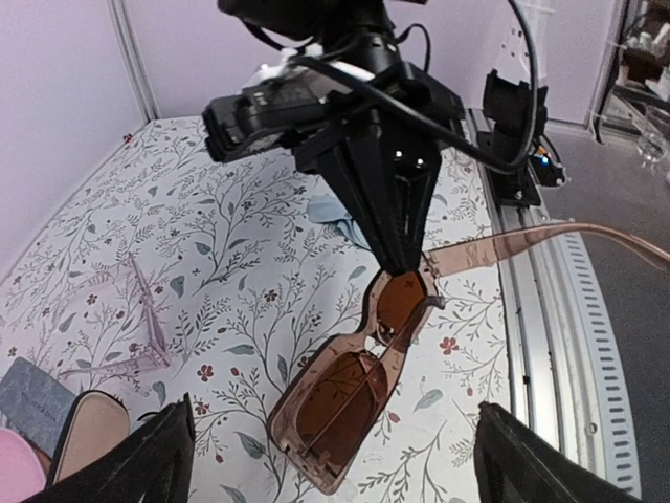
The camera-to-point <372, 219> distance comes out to 19.5 cm.
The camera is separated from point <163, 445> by 7.5 cm.
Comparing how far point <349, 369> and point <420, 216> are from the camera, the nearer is point <349, 369>.
